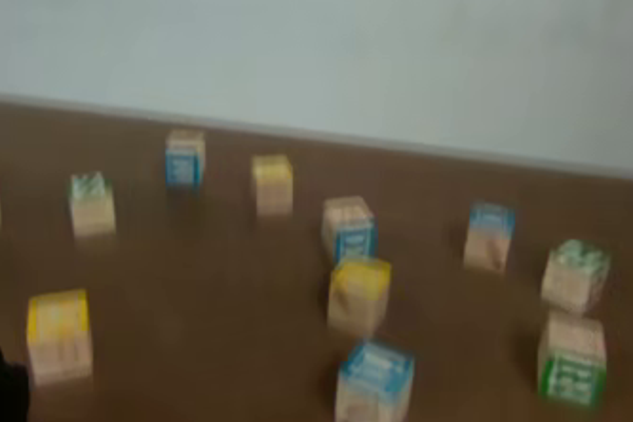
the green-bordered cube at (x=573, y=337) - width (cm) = 3.5
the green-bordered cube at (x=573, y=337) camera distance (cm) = 34.9
